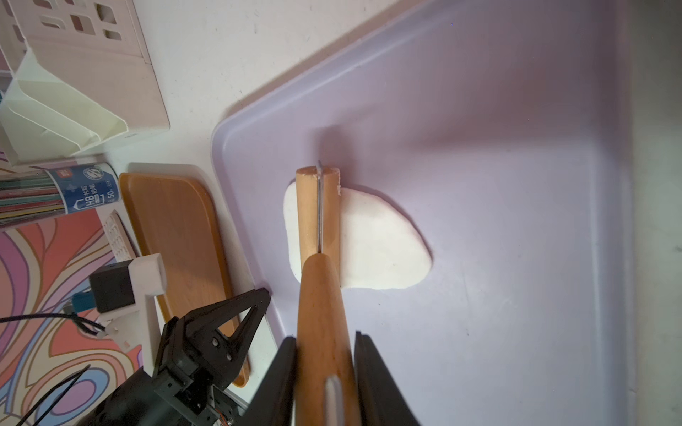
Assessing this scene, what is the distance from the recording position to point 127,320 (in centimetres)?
20.5

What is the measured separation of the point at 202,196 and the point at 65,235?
47.8cm

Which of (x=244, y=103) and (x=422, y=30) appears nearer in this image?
(x=422, y=30)

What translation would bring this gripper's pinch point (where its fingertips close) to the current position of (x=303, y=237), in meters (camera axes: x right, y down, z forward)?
(-0.020, -0.034, 0.078)

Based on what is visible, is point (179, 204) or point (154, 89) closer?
point (154, 89)

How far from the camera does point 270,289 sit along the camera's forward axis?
27.4 centimetres

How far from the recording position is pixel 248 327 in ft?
0.839

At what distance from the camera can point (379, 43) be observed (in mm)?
143

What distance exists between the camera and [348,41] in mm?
152

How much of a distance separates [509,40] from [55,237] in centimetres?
77.0

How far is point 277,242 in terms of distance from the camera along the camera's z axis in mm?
245

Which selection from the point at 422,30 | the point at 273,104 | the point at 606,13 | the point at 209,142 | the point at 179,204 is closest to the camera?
the point at 606,13

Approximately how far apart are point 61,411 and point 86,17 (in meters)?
0.752

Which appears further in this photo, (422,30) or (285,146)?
(285,146)

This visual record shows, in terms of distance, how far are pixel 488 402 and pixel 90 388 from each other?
0.826m

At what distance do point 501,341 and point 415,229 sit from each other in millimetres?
88

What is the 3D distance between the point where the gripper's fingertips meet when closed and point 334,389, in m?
0.030

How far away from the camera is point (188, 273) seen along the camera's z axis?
36.6 cm

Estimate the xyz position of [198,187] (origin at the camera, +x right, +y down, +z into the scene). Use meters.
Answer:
(-0.153, -0.028, 0.277)

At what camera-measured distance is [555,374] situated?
0.479 feet

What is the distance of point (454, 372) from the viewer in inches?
7.16

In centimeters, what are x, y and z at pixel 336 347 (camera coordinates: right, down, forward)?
(0.2, 4.2, 8.0)

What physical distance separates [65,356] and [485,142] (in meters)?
0.845

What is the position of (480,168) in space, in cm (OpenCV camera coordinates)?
(8.5, -2.3, 13.5)

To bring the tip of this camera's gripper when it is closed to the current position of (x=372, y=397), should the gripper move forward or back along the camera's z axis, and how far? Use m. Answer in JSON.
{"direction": "back", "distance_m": 0.040}

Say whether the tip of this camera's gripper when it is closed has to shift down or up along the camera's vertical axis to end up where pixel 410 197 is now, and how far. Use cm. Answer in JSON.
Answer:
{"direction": "up", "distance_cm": 6.0}

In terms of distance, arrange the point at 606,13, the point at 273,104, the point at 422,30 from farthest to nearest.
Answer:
1. the point at 273,104
2. the point at 422,30
3. the point at 606,13
